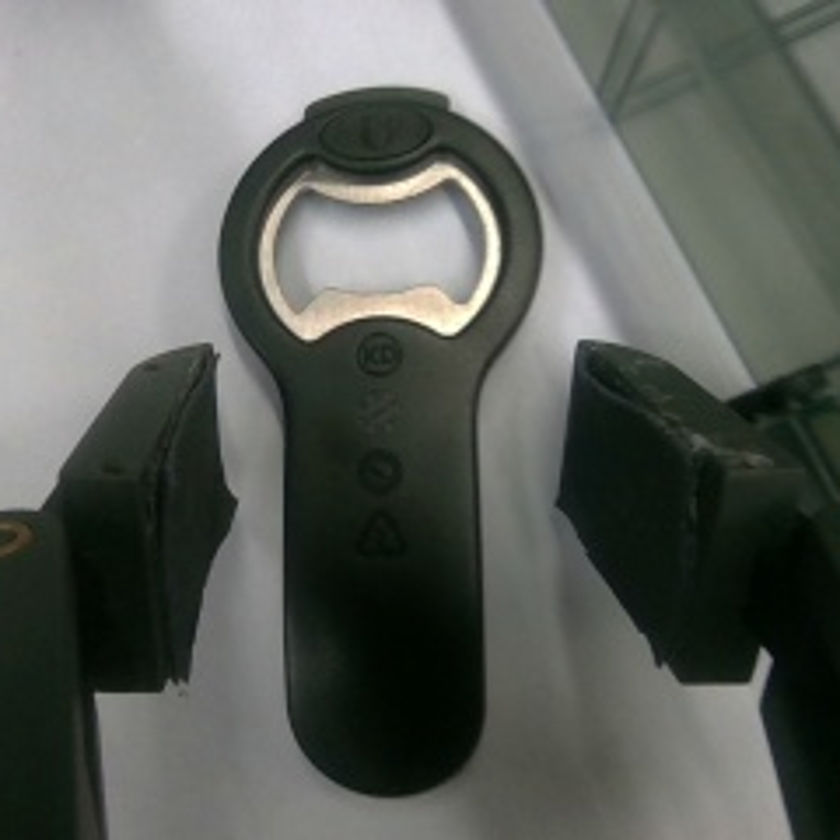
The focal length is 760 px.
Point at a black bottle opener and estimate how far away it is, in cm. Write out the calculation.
Location: (379, 358)
Edge pixels: (316, 765), (400, 88)
Span in pixels = √((400 − 316)² + (765 − 88)²) = 682 px
True span ≈ 9.6 cm
Distance from the camera = focal length × true span / span in pixels = 760 × 9.6 / 682 = 10.7 cm
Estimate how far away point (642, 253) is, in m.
0.11
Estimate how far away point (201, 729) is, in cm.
10.9
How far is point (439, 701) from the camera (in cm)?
9.6
